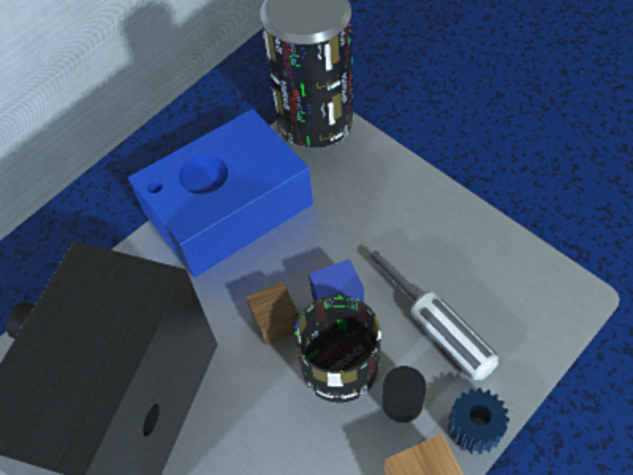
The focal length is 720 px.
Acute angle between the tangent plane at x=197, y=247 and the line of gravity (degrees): 0
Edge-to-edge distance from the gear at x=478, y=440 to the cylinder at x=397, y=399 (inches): 0.7
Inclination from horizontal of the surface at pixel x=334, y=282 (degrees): 0
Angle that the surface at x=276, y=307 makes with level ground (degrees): 0
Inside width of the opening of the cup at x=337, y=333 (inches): 2.0
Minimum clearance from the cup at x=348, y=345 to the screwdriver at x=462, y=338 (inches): 1.3
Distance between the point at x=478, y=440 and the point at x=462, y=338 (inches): 2.8
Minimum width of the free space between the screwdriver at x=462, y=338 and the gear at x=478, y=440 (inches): 0.4
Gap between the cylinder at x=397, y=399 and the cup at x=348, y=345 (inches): 0.4
